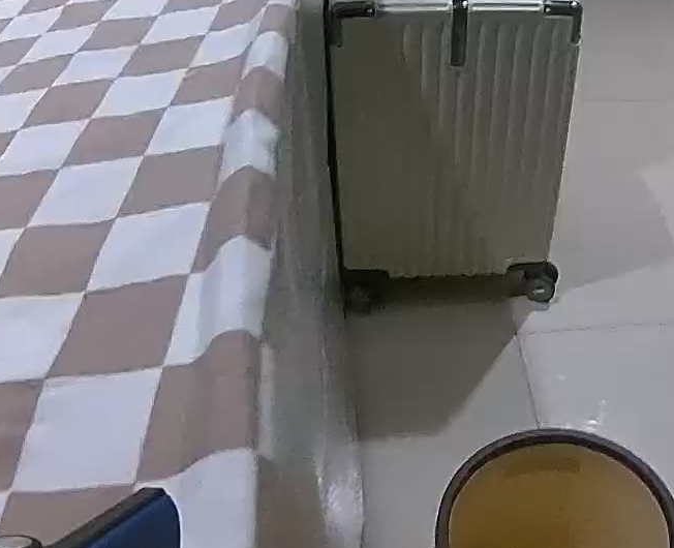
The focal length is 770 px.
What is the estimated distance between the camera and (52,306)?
10.10 inches

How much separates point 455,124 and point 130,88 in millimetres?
773

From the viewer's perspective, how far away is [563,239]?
56.53 inches

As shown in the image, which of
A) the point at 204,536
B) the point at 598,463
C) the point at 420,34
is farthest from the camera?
the point at 420,34

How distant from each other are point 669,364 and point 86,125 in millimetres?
1091

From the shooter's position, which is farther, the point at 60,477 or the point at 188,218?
the point at 188,218

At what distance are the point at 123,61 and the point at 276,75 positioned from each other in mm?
108

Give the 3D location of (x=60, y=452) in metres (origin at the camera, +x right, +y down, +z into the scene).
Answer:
(-0.081, 0.050, 0.210)

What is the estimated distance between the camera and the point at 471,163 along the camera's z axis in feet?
3.727

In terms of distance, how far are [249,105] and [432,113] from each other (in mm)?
790

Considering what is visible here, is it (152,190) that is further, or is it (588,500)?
(588,500)

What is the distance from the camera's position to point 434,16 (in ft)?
3.206

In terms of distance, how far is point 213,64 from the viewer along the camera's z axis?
383mm

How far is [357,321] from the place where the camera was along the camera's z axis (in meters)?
1.305

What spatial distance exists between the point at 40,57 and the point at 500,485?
64.7 cm

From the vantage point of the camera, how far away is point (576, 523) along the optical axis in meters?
0.857

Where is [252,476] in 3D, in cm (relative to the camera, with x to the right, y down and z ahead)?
(-2.2, 5.1, 19.3)

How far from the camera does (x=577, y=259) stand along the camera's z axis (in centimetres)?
139.3

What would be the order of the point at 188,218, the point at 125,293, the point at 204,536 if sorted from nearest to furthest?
the point at 204,536, the point at 125,293, the point at 188,218

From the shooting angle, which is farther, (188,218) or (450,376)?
(450,376)

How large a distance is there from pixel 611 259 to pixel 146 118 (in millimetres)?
1200

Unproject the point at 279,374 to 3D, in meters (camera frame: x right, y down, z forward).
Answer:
(-0.018, 0.030, 0.233)

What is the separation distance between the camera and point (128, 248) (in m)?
0.277
